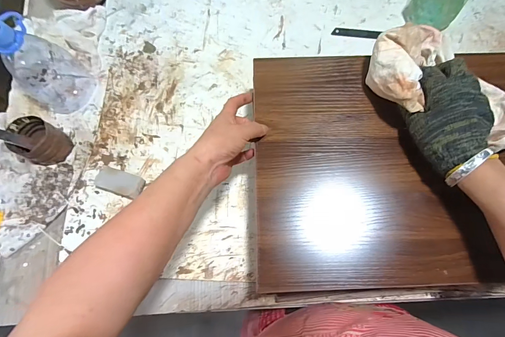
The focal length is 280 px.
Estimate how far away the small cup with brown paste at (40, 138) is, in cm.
44.6
